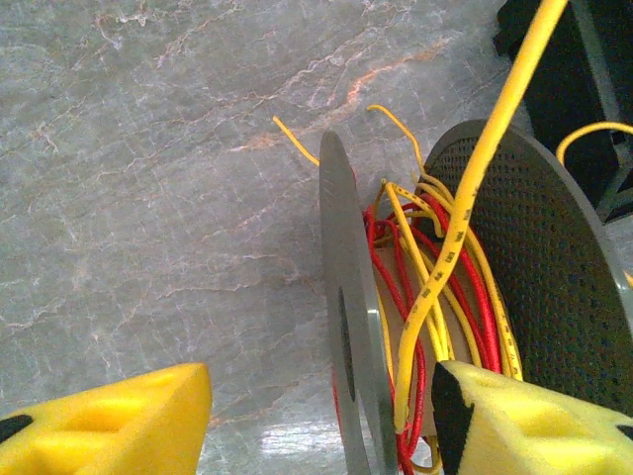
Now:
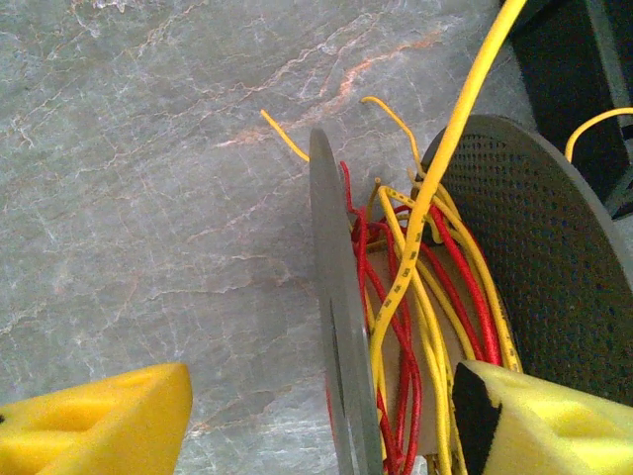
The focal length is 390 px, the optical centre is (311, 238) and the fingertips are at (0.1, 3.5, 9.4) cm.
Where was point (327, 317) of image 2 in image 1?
[336, 313]
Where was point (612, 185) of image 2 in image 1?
[604, 190]
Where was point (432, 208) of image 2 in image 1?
[435, 205]
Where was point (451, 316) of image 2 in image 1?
[453, 304]
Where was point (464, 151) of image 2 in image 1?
[464, 153]
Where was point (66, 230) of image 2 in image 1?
[86, 229]
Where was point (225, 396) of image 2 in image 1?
[235, 390]
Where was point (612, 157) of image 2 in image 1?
[603, 164]
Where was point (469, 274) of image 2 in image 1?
[470, 266]
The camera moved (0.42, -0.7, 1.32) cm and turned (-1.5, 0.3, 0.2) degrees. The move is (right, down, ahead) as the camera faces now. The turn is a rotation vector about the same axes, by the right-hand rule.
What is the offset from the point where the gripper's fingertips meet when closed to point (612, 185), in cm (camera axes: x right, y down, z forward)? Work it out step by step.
Match in image 1: (604, 190)
Lens distortion: small
With the camera's turn undone = (604, 190) rotated by (1.5, -0.3, -0.2) degrees = (602, 179)
Disparity in x = 602 - 612 = -10 px
Pixels from centre = 602 - 311 = 291 px
Depth = (focal length * move right - pixels from centre * move ahead) / disparity = (390 * 0.42 - 291 * 1.32) / (-10) = (163.8 - 384.12) / (-10) = -220.32 / (-10) = 22.0 cm
Right of the camera ≈ 17.2 cm
Down from the camera ≈ -3.0 cm
Offset = (right, down, depth) - fingertips = (17.2, -3.0, 22.0) - (0.1, 3.5, 9.4) = (17.1, -6.5, 12.6) cm
Would closing now pinch that exact spot? no
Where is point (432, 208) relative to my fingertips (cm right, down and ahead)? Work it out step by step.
Match in image 1: (435, 205)
Lens distortion: small
With the camera's turn undone = (435, 205) rotated by (1.5, -0.3, -0.2) degrees = (433, 194)
Disparity in y = 194 - 208 = -14 px
Pixels from centre = 194 - 238 = -44 px
Depth = (focal length * move down - pixels from centre * move ahead) / disparity = (390 * (-0.7) - (-44) * 1.32) / (-14) = (-273 - (-58.08)) / (-14) = -214.92 / (-14) = 15.4 cm
Right of the camera = (x - centre x) * depth / focal length = (432 - 311) * 15.4 / 390 = 4.8 cm
Down from the camera = (y - centre y) * depth / focal length = (208 - 238) * 15.4 / 390 = -1.2 cm
Offset = (right, down, depth) - fingertips = (4.8, -1.2, 15.4) - (0.1, 3.5, 9.4) = (4.7, -4.7, 6.0) cm
Would closing now pinch that exact spot? no
